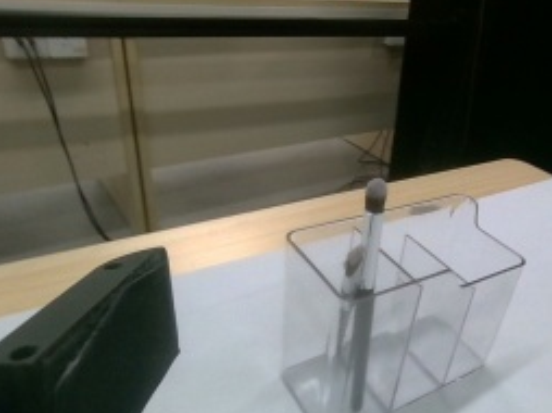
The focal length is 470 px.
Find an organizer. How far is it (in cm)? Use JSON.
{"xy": [379, 346], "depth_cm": 22.6}
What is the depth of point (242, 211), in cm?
176.5
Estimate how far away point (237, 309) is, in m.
0.33
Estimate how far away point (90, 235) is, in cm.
154.2
